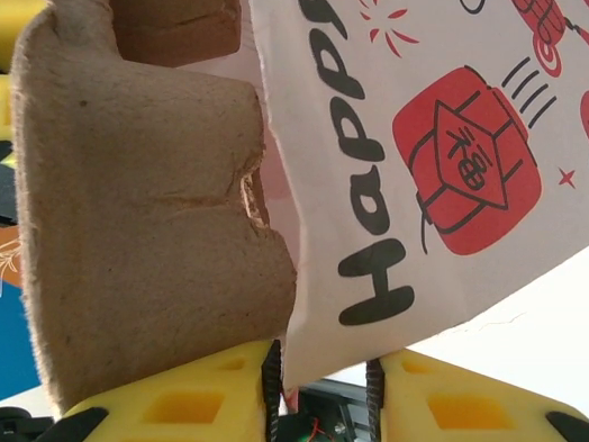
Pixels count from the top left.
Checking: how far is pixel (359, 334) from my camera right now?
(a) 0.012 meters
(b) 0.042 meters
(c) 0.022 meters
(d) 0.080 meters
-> (d) 0.080 meters
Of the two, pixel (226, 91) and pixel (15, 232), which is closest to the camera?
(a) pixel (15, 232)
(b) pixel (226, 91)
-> (b) pixel (226, 91)
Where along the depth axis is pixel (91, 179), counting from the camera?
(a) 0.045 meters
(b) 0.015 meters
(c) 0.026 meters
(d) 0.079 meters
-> (d) 0.079 meters
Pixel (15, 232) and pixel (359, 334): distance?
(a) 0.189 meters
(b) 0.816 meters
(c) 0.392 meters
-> (b) 0.816 meters
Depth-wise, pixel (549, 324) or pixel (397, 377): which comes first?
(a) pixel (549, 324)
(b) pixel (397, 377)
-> (b) pixel (397, 377)
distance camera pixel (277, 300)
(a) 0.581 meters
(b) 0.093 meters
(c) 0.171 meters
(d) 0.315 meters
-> (b) 0.093 meters
